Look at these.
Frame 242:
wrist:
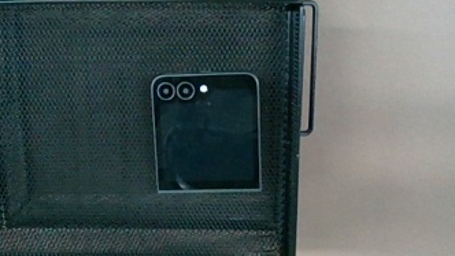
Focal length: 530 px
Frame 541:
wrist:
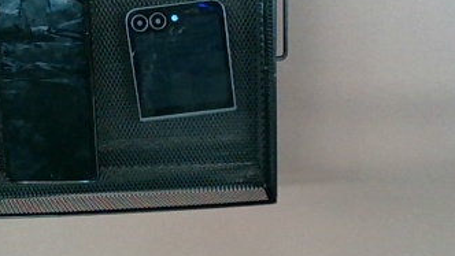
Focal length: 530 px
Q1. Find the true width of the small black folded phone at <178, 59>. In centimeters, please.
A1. 7.0 centimetres

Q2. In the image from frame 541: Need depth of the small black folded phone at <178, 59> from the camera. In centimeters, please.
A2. 38.6 centimetres

